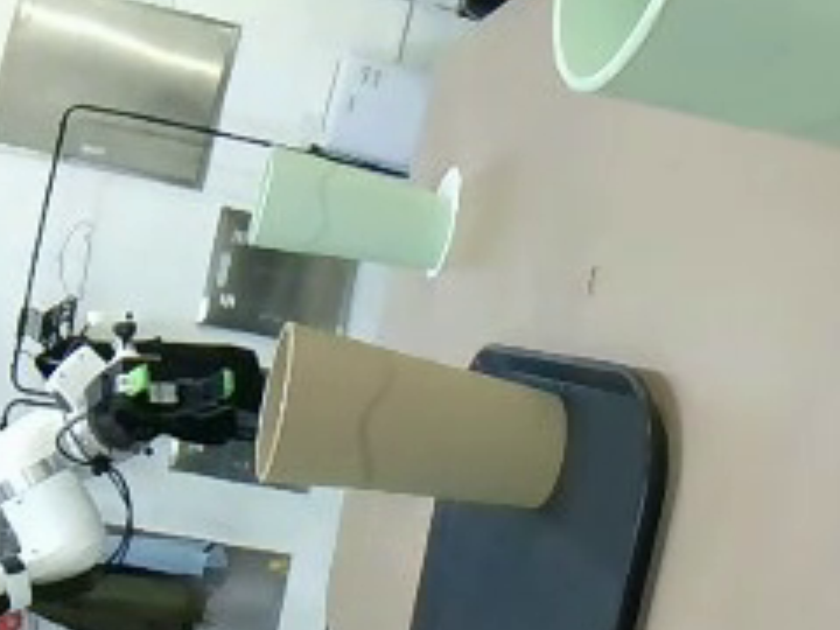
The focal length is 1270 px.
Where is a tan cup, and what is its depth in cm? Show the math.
Position in the image: (365, 418)
Edges: (401, 490), (427, 363)
Apparent span = √((427 − 401)² + (490 − 363)²) = 130 px
True span ≈ 6.8 cm
Depth = focal length × true span / apparent span = 1270 × 6.8 / 130 = 66.4 cm
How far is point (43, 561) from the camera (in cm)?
129.1
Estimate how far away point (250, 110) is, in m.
4.32
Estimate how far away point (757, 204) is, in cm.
52.8
